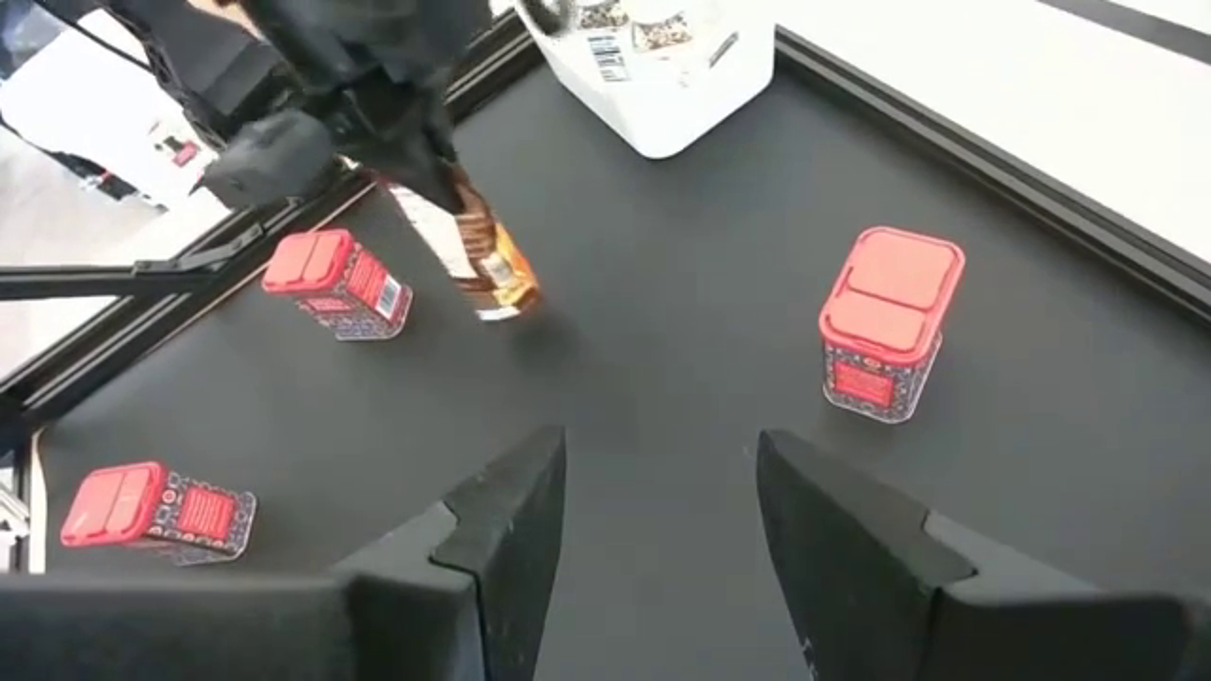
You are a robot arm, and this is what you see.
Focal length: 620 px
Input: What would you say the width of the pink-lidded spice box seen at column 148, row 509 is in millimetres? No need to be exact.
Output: 54
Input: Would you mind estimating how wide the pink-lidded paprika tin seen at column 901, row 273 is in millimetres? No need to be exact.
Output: 50
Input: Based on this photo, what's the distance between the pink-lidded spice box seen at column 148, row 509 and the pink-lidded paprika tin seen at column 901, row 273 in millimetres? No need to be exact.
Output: 445
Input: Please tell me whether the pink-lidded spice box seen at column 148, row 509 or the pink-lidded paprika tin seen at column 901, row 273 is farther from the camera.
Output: pink-lidded spice box
